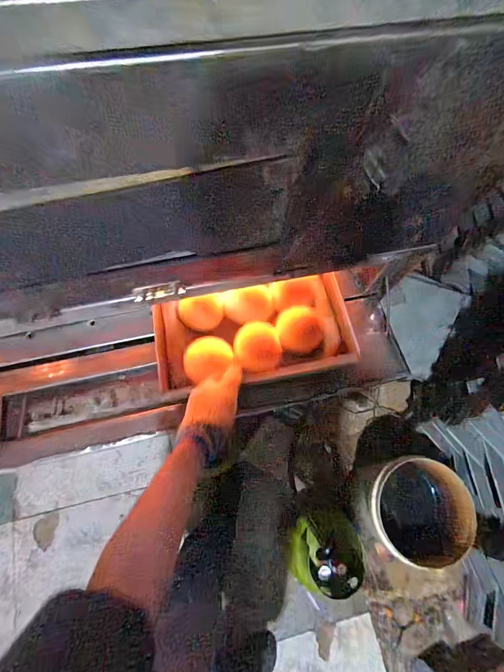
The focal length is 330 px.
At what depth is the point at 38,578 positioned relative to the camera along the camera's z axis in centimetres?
117.2

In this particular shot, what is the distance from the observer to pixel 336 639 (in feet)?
3.84

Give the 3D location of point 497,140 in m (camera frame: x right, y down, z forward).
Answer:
(0.818, -0.650, 1.107)

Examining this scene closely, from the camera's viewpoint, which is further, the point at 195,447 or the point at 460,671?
the point at 460,671

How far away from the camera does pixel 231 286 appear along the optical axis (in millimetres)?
612

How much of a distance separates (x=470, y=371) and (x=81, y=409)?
43.06 inches

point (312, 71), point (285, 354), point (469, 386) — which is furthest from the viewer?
point (469, 386)

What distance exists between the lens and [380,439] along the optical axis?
1.42 metres

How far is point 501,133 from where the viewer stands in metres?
1.09

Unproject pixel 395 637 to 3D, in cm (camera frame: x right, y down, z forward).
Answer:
(51.0, 106.9, 118.1)

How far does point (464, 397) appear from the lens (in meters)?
1.01

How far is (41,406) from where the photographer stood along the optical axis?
0.72m

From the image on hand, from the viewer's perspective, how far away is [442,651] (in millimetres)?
1174

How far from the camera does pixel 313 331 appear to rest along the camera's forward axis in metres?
0.76

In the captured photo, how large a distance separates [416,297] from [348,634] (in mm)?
1293

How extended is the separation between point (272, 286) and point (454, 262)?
3.359 feet

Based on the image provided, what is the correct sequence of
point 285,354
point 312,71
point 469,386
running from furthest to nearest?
point 469,386 → point 285,354 → point 312,71

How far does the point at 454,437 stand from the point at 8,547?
5.131ft

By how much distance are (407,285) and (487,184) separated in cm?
43.5

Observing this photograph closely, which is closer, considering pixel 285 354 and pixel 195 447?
pixel 195 447

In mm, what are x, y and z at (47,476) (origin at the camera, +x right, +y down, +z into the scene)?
(-760, 520, 1234)

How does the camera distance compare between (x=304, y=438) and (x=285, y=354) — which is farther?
(x=304, y=438)

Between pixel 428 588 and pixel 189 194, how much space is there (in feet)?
5.17
